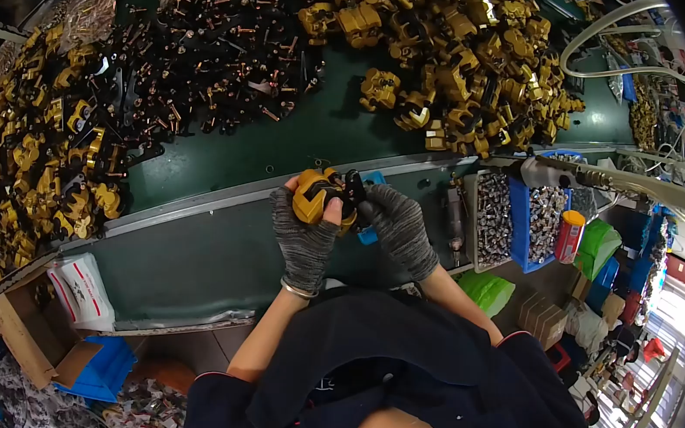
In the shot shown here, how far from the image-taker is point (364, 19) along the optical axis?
15.02 inches

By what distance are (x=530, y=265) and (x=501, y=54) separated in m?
0.481

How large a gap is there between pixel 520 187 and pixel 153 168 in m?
0.775

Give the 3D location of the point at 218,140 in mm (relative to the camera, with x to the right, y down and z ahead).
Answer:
(-247, -152, 481)

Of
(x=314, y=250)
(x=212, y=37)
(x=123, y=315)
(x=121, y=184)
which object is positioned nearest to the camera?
(x=314, y=250)

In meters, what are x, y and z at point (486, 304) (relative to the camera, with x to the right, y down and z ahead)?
(0.513, 0.309, 0.798)

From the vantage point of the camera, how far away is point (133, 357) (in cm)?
78.7

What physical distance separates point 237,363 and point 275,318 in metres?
0.099

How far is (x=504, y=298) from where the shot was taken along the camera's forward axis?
80.2cm

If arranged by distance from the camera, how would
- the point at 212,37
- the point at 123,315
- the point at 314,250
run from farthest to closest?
1. the point at 123,315
2. the point at 212,37
3. the point at 314,250

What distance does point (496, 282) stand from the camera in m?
0.817

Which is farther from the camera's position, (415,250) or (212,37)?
(212,37)

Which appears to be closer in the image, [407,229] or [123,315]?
[407,229]

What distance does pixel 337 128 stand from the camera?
0.535 m

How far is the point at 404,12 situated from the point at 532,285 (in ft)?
6.606

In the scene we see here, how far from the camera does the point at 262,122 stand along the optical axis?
0.487 m

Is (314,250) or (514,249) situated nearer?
(314,250)

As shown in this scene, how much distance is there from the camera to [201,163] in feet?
1.580

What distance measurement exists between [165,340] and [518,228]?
80.60 inches

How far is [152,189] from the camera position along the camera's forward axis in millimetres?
458

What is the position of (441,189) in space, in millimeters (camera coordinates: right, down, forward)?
(235, -59, 599)

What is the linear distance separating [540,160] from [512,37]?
0.877ft

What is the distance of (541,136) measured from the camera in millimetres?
634
